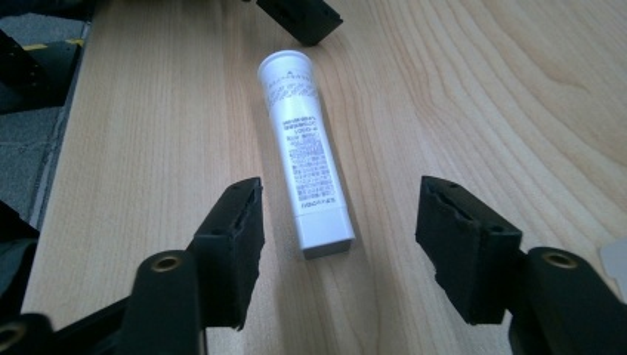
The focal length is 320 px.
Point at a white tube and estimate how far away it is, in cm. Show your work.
Position in the image: (286, 76)
Edge pixels: (283, 158), (328, 147)
Size in the image = √((328 − 283)² + (158 − 147)²) = 46 px
Real size ≈ 1.8 cm
Depth = focal length × real size ÷ size in the image = 320 × 1.8 ÷ 46 = 12.5 cm
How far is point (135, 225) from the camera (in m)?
0.14
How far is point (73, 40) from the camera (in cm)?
129.9
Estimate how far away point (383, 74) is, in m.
0.17
